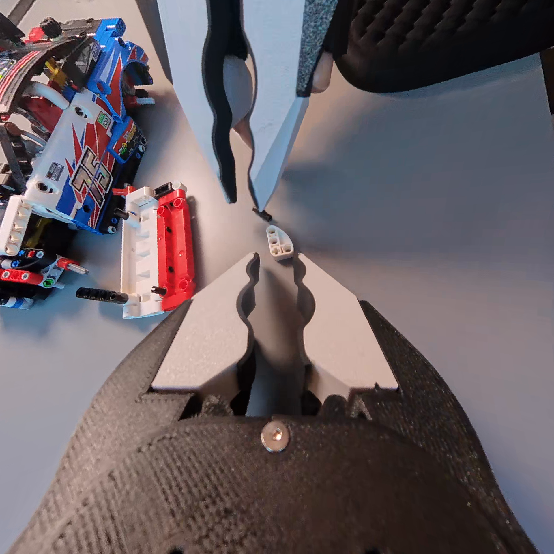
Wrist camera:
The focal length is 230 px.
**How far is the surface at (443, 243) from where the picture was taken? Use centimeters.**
Approximately 14.7 centimeters

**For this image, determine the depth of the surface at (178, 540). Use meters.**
Approximately 0.038 meters

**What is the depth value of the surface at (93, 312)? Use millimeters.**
Approximately 168 millimeters

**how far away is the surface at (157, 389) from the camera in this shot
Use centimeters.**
Approximately 6.3 centimeters

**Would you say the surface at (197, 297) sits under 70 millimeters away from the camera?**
No

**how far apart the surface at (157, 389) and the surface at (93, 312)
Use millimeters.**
Approximately 144 millimeters

